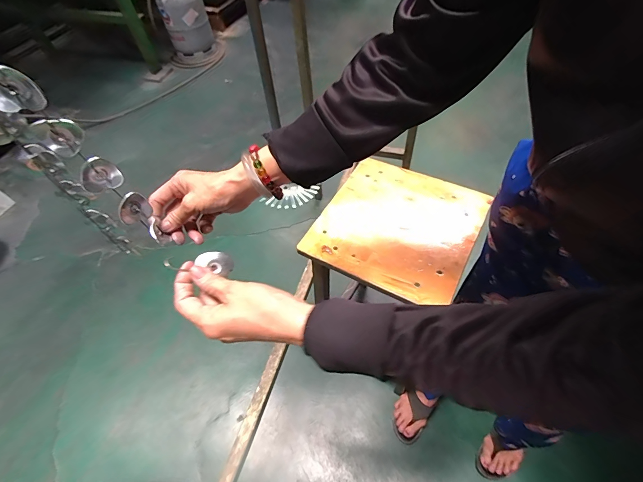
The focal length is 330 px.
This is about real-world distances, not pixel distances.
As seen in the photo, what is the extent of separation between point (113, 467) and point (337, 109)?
1.20m

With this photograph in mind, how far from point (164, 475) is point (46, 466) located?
405 millimetres

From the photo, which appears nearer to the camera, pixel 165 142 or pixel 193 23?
pixel 165 142

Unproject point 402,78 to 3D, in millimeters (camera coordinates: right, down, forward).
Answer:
(77, -155, 316)

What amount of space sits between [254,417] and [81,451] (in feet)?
2.24

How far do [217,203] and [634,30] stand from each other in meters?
0.37

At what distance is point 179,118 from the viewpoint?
2.01 m

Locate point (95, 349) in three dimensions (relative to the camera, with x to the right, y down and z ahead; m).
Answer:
(-0.804, 0.387, 1.183)

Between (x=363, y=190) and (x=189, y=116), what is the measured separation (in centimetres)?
169.0

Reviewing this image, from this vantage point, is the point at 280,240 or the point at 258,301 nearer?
the point at 258,301

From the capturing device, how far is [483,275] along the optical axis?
1.937ft

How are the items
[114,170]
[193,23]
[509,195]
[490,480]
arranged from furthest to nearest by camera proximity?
[193,23], [490,480], [509,195], [114,170]

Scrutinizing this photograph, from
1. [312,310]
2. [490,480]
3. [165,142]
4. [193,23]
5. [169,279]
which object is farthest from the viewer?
[193,23]

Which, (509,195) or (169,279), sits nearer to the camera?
(509,195)

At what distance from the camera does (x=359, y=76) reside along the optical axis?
13.28 inches

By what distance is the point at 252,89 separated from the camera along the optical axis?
2.13m

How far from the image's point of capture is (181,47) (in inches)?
86.44

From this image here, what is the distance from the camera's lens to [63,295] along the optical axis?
4.280 ft

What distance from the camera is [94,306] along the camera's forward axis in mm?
1275

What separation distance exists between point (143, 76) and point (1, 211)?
126.0cm

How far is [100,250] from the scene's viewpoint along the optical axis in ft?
4.82

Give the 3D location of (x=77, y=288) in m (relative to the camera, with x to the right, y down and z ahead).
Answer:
(-0.971, 0.188, 1.321)

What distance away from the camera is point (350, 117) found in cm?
34.3
